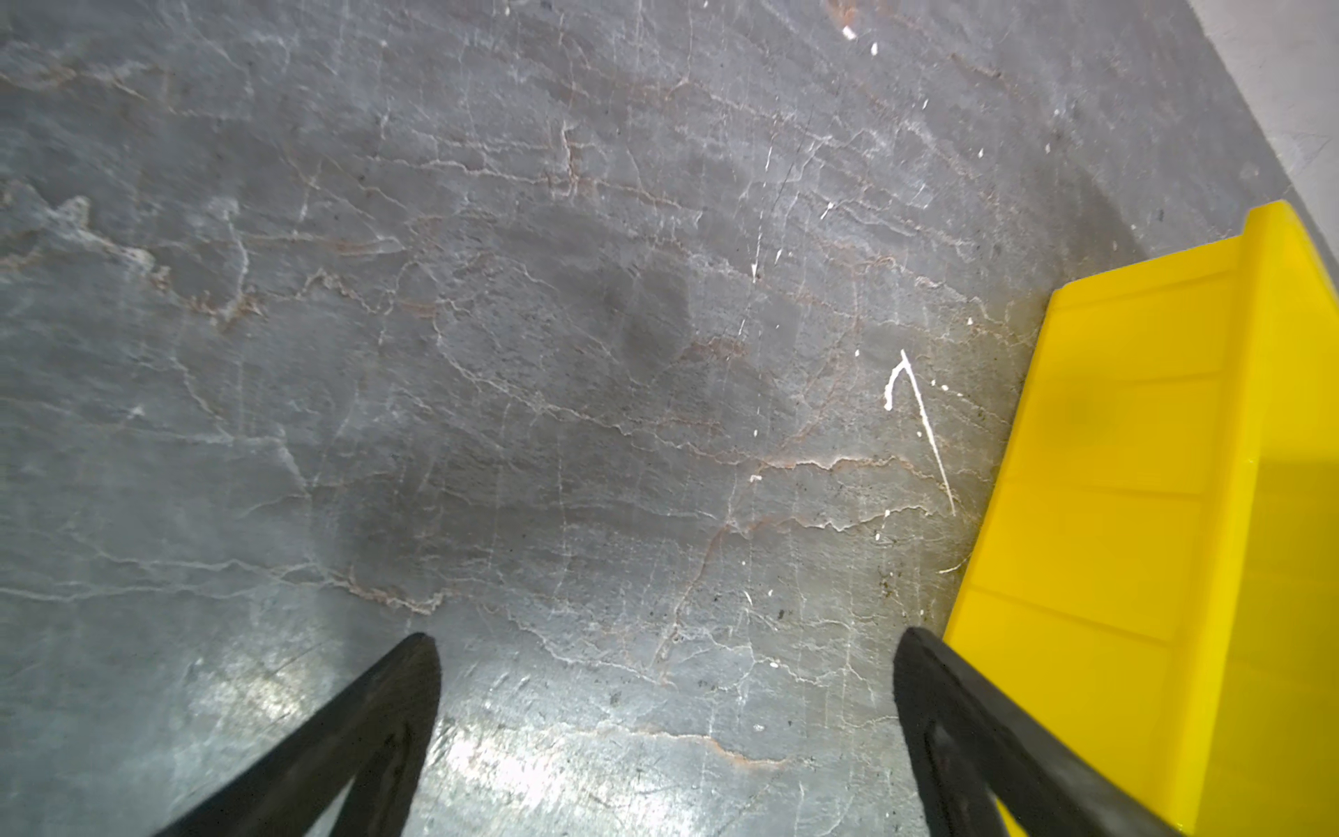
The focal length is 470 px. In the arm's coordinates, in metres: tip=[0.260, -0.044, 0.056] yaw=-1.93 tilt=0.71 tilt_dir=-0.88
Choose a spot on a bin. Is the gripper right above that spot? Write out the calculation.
Bin: pixel (1146, 608)
Where the gripper would land: (597, 611)
Error right in the picture ≈ 0.154 m
Error up in the picture ≈ -0.001 m
Picture right, in the arm's axes = (cos(yaw), sin(yaw)) = (cos(-1.93), sin(-1.93)) = (-0.352, -0.936)
Picture up, in the arm's axes = (-sin(yaw), cos(yaw)) = (0.936, -0.352)
Move = error right × picture right + error up × picture up = 0.154 × (-0.352, -0.936) + (-0.001) × (0.936, -0.352) = (-0.055, -0.144) m
Goal = tip + move = (0.260, -0.044) + (-0.055, -0.144) = (0.205, -0.188) m
Distance to move = √((-0.055)² + (-0.144)²) = 0.154 m
Lined up (within 0.02 m)? 0.154 ≥ 0.02, so no
